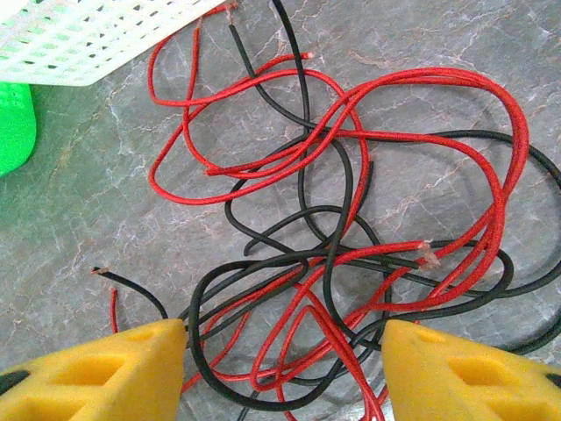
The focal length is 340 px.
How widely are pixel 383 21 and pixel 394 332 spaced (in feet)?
0.52

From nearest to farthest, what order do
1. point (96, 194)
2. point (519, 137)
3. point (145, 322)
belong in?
point (519, 137) → point (145, 322) → point (96, 194)

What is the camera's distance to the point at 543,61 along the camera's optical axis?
0.483ft

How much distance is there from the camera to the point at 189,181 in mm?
221

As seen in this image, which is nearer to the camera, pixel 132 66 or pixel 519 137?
pixel 519 137

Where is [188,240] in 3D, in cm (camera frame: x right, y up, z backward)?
(-6.2, -2.1, -22.0)

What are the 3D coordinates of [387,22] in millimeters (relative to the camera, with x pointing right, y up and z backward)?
(53, 95, -174)

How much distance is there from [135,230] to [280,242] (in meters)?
0.11

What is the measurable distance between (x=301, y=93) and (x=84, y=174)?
18.1 centimetres

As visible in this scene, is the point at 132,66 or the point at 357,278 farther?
the point at 132,66

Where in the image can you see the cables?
(333, 263)

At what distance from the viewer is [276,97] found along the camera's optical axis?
7.79 inches

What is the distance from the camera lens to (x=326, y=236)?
7.25 inches

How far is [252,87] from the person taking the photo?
204 millimetres

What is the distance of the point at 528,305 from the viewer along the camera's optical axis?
0.15 metres

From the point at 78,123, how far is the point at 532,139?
0.969 feet

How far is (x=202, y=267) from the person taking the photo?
21.6 centimetres

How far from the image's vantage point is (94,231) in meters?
0.26
